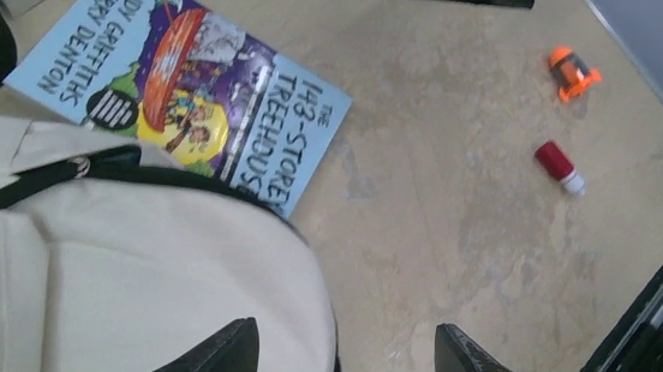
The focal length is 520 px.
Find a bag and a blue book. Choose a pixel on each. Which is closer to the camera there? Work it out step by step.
Bag: at (59, 258), depth ≈ 29.0 cm
Blue book: at (150, 72), depth ≈ 36.0 cm
Depths: 29.0 < 36.0
Closer to the camera: bag
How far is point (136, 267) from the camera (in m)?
0.306
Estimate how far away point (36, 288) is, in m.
0.274
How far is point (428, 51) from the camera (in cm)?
47.1
